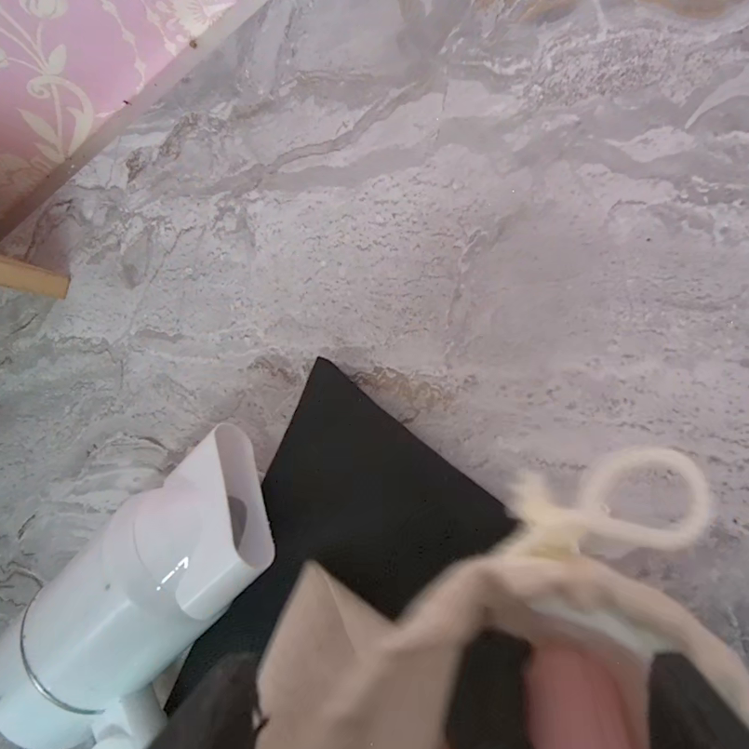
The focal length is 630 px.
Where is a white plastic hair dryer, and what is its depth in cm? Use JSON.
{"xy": [147, 584], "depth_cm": 25.7}
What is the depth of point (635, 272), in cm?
23.7
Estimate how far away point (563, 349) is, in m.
0.25
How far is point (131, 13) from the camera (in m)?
0.40
